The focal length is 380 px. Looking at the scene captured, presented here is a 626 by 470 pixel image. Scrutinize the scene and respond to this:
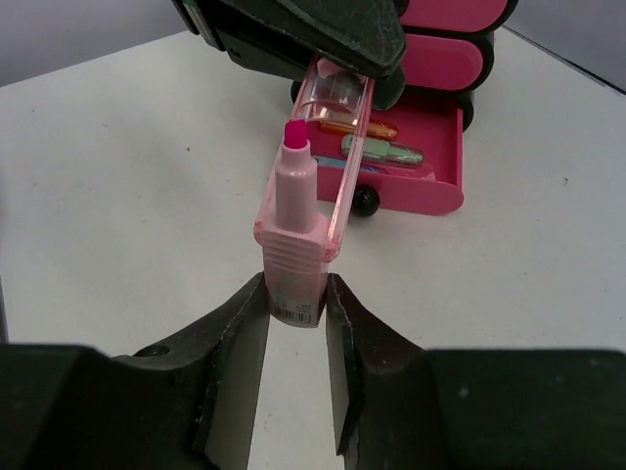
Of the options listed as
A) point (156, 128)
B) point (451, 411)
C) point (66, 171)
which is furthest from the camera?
point (156, 128)

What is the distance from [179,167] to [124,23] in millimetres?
322

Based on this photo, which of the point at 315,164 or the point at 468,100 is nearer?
the point at 315,164

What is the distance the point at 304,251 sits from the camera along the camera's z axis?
0.375ft

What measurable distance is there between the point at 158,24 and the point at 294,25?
599 mm

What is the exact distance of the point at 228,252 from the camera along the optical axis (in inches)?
14.09

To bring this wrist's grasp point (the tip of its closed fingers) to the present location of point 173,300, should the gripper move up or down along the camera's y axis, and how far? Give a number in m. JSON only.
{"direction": "down", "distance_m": 0.035}

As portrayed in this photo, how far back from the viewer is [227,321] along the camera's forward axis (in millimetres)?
95

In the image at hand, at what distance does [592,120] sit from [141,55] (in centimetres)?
60.0

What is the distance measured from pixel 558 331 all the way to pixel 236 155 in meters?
0.35

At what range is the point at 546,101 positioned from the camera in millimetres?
465

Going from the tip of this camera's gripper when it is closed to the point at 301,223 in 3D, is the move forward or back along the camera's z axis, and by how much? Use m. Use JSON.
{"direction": "back", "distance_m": 0.040}

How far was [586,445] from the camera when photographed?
3.0 cm

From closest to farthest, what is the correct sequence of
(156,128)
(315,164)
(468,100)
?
(315,164), (468,100), (156,128)

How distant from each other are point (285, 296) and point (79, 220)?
0.34 m

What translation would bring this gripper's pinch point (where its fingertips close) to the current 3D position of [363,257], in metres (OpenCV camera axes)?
(0.052, -0.002, 0.201)

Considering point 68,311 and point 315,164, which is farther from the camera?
point 68,311

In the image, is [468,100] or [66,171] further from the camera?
[66,171]

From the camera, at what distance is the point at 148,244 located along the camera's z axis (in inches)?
14.40

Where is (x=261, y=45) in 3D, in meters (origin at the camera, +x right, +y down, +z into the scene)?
(-0.019, -0.073, 0.143)

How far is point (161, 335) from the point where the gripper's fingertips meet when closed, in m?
0.21

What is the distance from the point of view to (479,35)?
32.6cm

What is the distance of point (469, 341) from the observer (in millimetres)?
305

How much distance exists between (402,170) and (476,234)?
0.10 m

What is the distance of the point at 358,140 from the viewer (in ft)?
0.41

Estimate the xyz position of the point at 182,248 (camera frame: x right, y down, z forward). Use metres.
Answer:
(-0.124, 0.007, 0.362)

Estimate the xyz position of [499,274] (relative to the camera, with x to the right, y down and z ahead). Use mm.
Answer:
(164, 30, 337)
